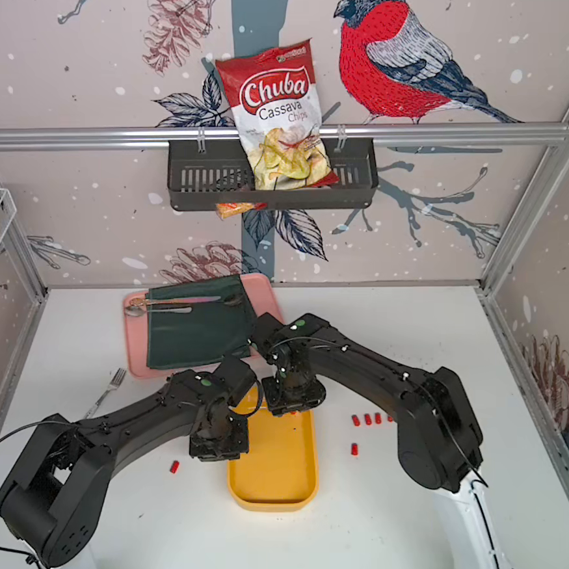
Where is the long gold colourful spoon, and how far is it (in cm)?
(137, 299), 120.7 cm
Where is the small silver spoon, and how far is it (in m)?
(132, 309), 1.166 m
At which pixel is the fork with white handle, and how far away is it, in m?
(116, 380), 1.052 m
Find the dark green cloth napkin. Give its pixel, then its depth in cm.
(171, 336), 112.2 cm
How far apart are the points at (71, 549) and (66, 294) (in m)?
0.873
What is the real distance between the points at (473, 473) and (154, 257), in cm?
89.1
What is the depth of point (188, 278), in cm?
126.4
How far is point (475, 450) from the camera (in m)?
0.591
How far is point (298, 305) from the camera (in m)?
1.201
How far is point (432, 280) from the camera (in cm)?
127.6
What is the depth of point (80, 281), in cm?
126.6
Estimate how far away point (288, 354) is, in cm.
71.6
